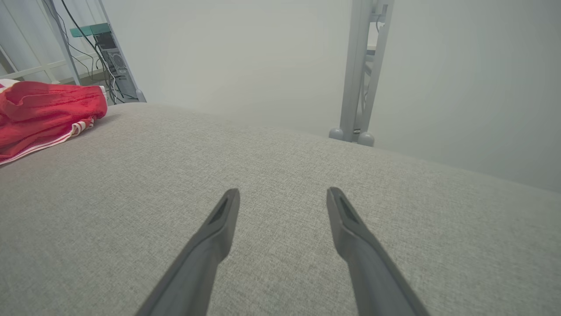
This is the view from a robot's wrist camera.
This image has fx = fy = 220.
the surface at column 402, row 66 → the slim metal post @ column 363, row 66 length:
76 millimeters.
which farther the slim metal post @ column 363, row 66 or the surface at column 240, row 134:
The slim metal post @ column 363, row 66.
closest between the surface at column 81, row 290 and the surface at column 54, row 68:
The surface at column 81, row 290.
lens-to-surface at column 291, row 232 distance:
162 millimeters.
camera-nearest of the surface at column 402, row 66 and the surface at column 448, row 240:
The surface at column 448, row 240.
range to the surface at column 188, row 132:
317 millimeters.
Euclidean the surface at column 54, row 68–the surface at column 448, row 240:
3113 millimeters.
